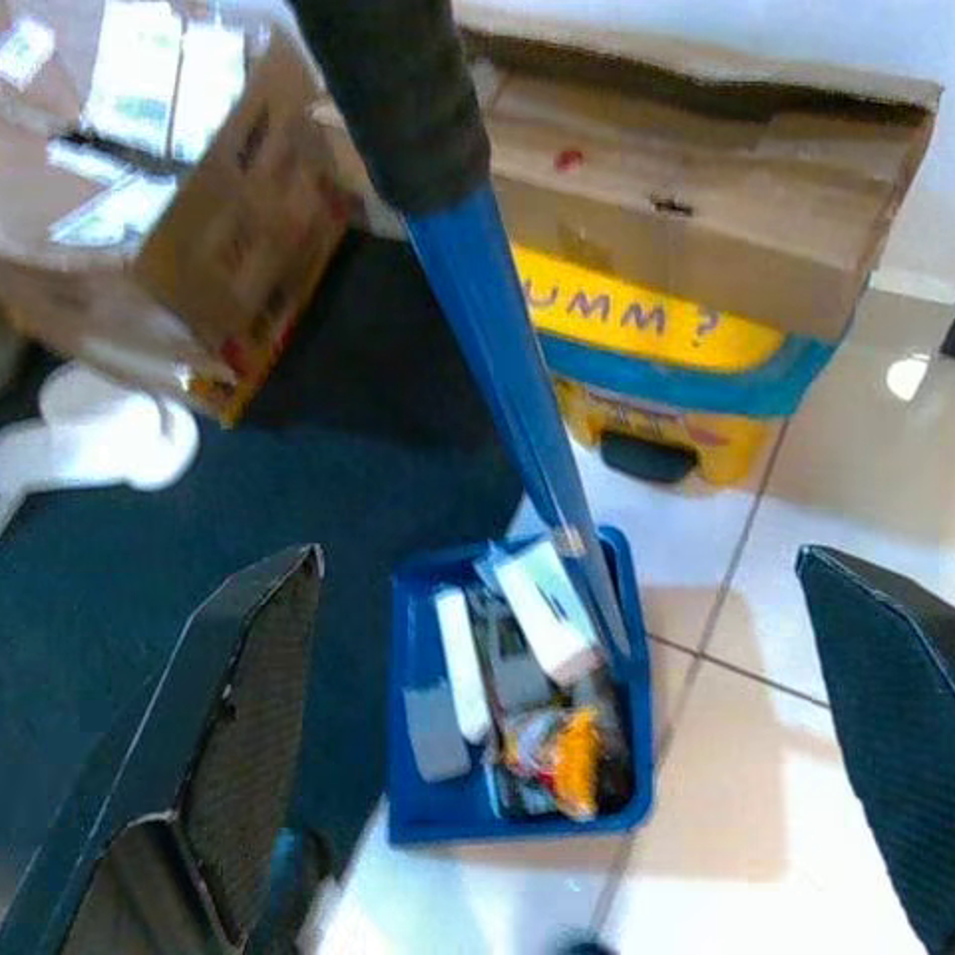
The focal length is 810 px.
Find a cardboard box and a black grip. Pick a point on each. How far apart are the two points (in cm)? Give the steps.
Cardboard box: at (717, 178), depth: about 55.2 cm
Black grip: at (434, 164), depth: about 13.6 cm
Gap across the image: about 22.3 cm
Depth gap = 55.2 - 13.6 = 41.6 cm
Distance = sqrt(gap across the image^2 + depth gap^2) = sqrt(22.3^2 + 41.6^2) = 47.2 cm
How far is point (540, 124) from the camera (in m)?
0.615
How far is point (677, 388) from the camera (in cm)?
64.7
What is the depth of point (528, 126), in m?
0.616
